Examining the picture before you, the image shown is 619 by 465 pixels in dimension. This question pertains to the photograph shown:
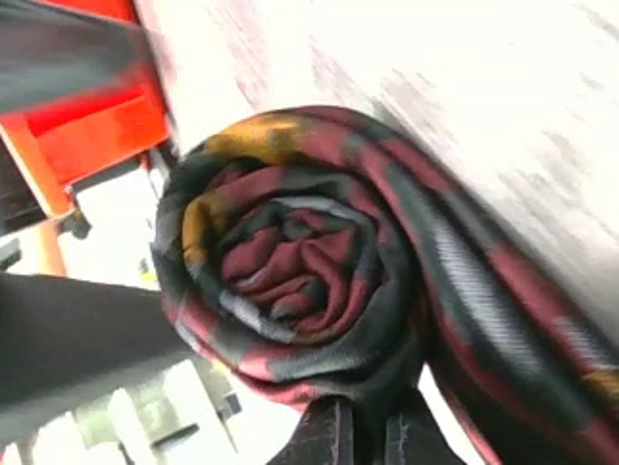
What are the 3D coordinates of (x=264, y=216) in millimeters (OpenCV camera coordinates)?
(-8, -3, 137)

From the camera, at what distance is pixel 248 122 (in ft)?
0.47

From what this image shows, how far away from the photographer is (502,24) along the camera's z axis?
9.1 cm

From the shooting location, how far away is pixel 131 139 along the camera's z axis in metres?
0.43

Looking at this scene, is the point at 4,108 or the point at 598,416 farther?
the point at 4,108

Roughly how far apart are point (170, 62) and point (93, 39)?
0.20 m

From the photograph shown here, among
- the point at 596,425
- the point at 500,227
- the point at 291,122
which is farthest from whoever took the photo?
the point at 291,122

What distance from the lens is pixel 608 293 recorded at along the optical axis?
0.297ft

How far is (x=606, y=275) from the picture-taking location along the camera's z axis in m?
0.09

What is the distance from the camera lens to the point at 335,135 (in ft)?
0.44

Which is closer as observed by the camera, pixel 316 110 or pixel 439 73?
pixel 439 73

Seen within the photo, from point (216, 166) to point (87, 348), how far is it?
80 millimetres

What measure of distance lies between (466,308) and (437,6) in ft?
0.14

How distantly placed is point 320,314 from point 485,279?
3.0 centimetres

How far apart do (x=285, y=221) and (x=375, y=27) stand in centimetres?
3.6

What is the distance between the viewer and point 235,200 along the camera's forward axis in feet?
0.46

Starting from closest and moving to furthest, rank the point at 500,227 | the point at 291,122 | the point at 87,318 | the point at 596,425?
1. the point at 596,425
2. the point at 500,227
3. the point at 291,122
4. the point at 87,318

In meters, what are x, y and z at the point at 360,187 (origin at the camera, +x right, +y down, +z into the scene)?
(0.009, -0.008, 0.131)

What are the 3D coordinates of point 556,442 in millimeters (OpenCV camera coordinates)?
(33, 28, 96)

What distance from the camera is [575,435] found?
0.304 ft

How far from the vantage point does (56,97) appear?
5.70 inches

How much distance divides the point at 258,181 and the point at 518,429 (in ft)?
0.21
